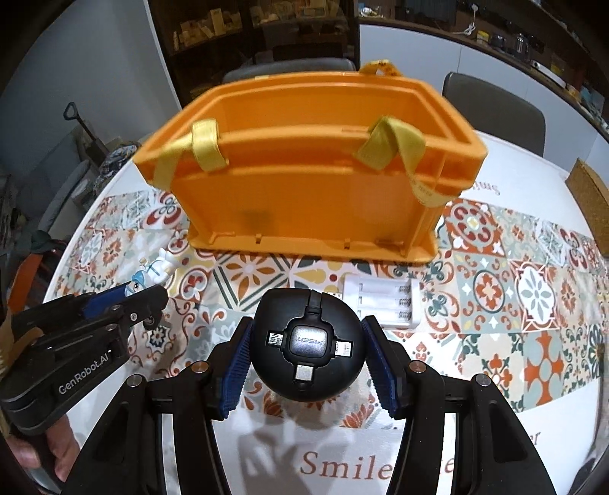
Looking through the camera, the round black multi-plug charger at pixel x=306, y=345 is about 9.4 cm away.
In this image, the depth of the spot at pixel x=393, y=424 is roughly 15.8 cm.
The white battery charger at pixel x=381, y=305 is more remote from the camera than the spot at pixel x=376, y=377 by 12.5 cm.
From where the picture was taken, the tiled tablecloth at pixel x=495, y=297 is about 20.3 cm away.
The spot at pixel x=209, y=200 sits 20.1 cm from the camera.
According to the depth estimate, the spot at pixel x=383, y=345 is 8.8 cm from the camera.
